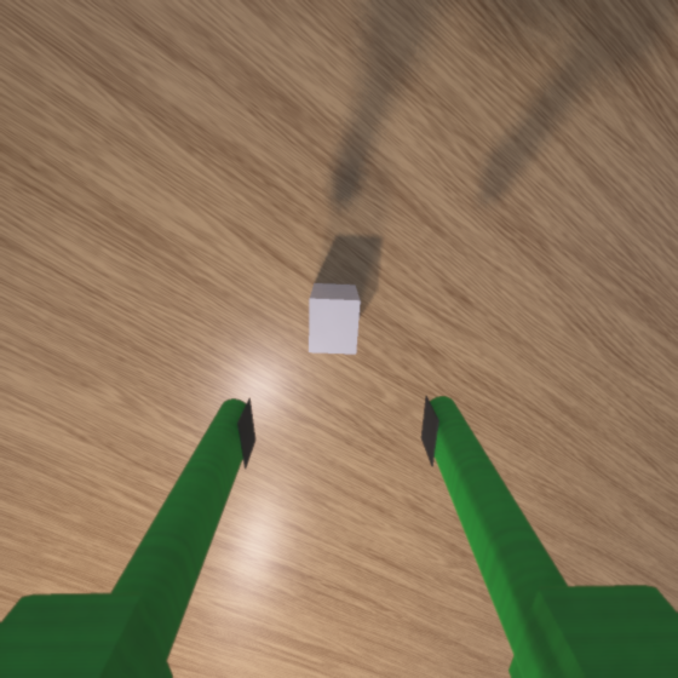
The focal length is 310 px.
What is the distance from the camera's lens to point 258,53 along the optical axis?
0.598 feet

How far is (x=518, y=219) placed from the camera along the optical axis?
218 millimetres

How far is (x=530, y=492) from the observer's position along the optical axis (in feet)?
1.025

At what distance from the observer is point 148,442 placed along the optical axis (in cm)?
28.2

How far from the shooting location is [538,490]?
31.2cm

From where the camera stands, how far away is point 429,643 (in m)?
0.407

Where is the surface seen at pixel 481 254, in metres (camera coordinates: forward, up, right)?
(0.226, 0.061, 0.103)

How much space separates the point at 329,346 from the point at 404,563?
0.296m

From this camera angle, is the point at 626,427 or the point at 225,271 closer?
the point at 225,271

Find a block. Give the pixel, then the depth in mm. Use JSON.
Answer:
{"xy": [333, 319], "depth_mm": 195}

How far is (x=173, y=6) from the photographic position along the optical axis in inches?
6.85

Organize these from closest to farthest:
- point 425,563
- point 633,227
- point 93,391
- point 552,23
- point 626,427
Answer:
1. point 552,23
2. point 633,227
3. point 93,391
4. point 626,427
5. point 425,563

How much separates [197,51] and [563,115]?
224 millimetres

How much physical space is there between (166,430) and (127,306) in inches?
4.46

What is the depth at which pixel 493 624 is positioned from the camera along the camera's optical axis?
1.291 ft

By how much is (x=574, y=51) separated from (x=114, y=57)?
268mm

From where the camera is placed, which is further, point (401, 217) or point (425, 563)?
point (425, 563)

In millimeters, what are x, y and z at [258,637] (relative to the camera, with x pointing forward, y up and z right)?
(395, -376, -101)
